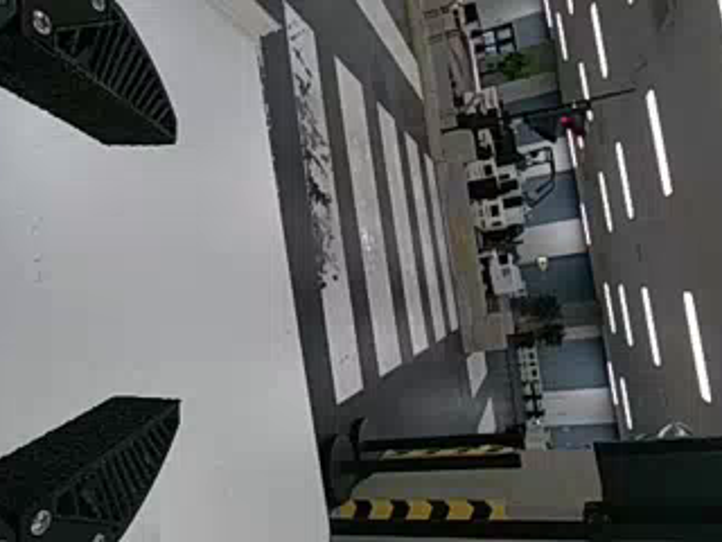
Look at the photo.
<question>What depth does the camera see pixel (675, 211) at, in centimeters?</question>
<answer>561 centimeters, roughly.</answer>
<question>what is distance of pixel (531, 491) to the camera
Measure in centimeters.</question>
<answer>Roughly 241 centimeters.</answer>
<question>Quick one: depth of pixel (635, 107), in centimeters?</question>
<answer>663 centimeters.</answer>
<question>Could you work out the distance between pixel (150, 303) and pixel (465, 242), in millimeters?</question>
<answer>It's about 7385 millimeters.</answer>
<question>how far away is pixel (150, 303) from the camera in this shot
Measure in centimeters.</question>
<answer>About 45 centimeters.</answer>
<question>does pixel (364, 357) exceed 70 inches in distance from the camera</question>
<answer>yes</answer>
